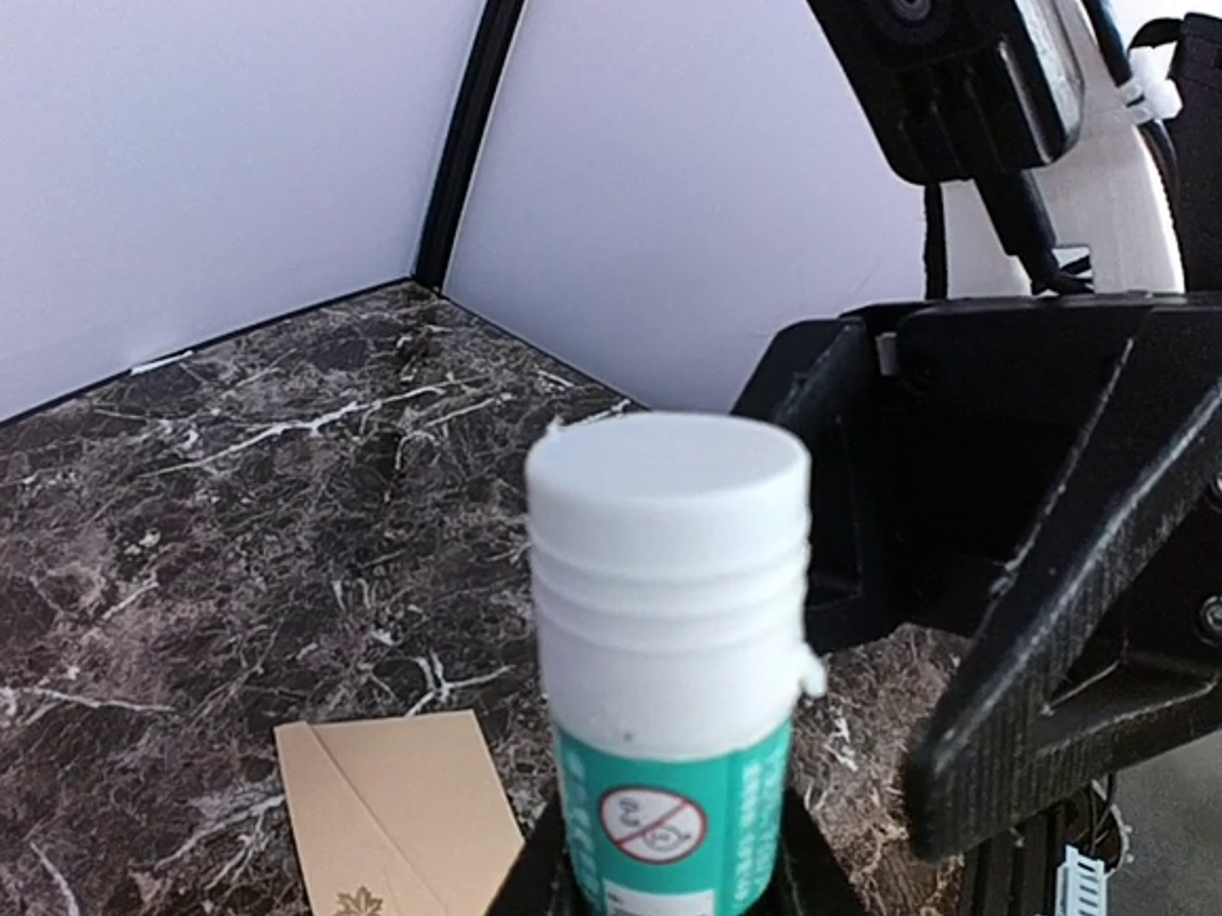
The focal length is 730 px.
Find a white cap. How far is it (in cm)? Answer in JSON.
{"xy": [644, 494], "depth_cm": 5.0}
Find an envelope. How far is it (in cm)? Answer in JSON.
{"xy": [406, 830], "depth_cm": 29.3}
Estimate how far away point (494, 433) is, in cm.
59.9
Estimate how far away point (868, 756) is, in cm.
43.4
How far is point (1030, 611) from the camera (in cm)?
6.1
